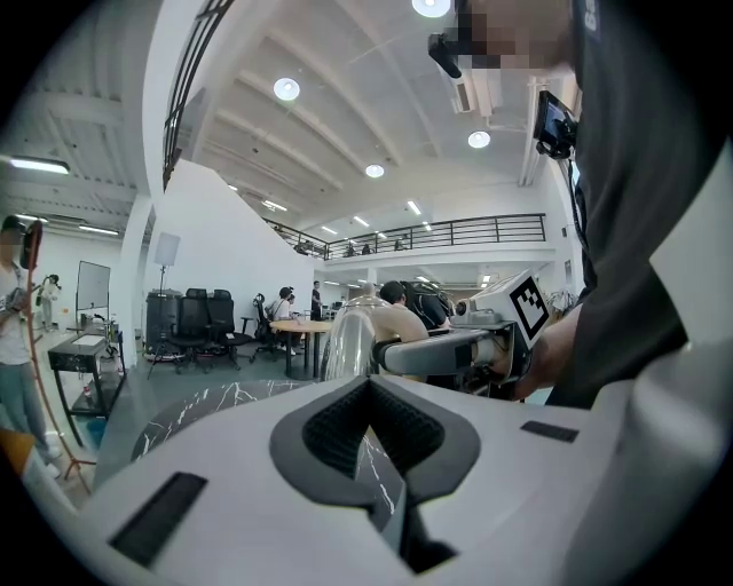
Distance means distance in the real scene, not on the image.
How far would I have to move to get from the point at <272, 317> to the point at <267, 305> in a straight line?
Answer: 2.4 ft
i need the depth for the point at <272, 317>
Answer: 9.0 ft
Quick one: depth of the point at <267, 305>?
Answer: 10.8 ft
